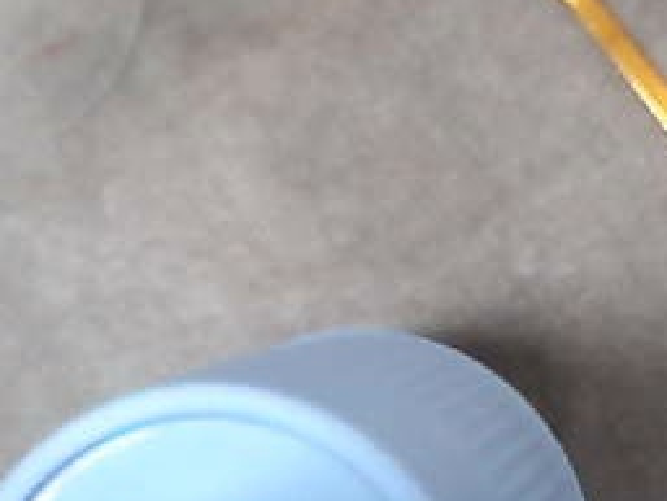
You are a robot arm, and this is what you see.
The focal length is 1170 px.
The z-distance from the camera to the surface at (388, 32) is 27.7 cm.
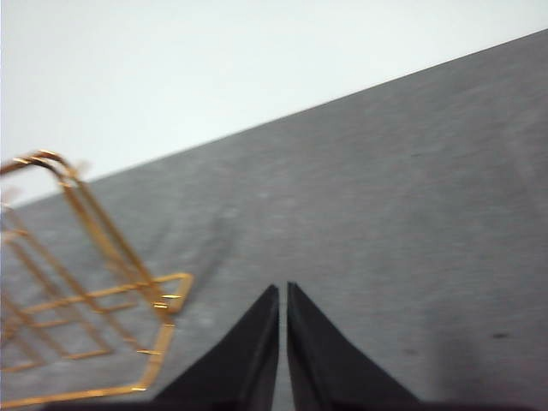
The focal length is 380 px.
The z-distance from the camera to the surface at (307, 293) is 31.3 cm.
